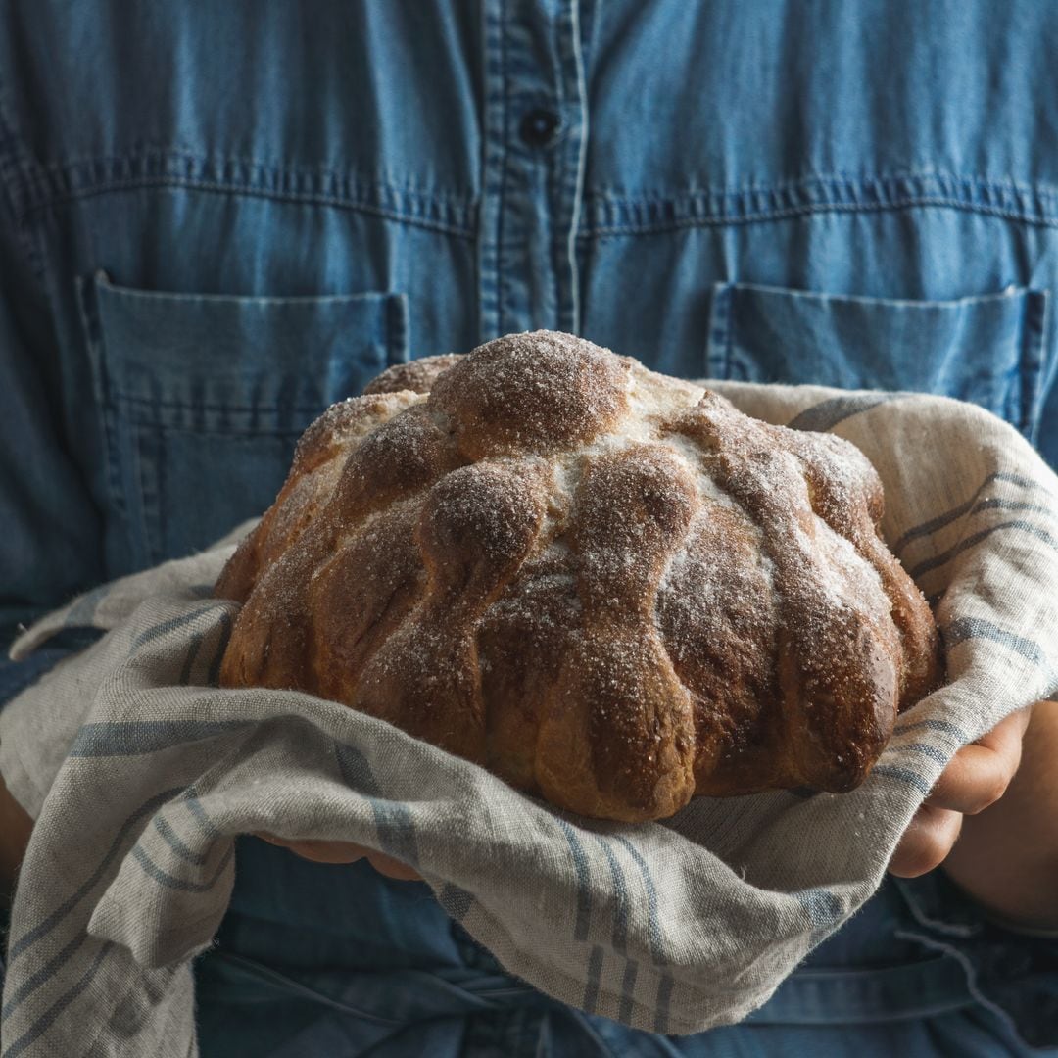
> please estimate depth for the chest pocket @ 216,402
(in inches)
Somewhere near 25.9 inches.
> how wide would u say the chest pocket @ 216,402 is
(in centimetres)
I'd put it at 11.1 centimetres.
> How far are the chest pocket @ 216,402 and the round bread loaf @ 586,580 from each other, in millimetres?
That's roughly 278 millimetres.
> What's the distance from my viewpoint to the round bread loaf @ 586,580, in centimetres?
About 42.8 centimetres from the camera.
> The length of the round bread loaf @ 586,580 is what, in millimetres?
Maybe 185 millimetres.
